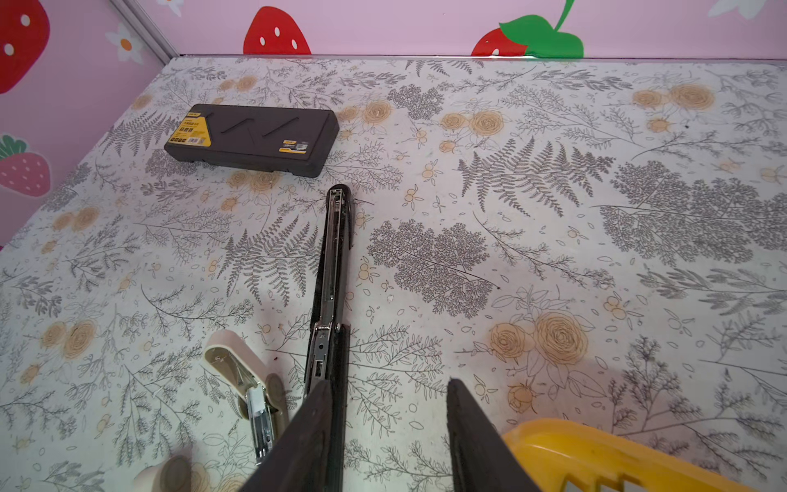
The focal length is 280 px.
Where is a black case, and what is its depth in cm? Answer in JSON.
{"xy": [250, 132], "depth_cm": 37.6}
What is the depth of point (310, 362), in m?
0.224
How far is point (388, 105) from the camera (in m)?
0.387
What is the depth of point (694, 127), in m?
0.287
